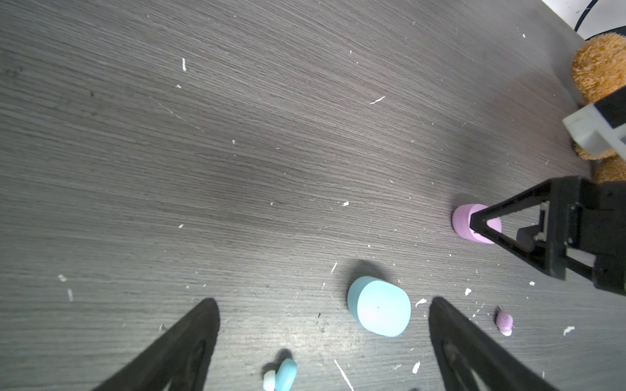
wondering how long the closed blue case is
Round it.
6 cm.
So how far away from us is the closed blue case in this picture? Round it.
19 cm.
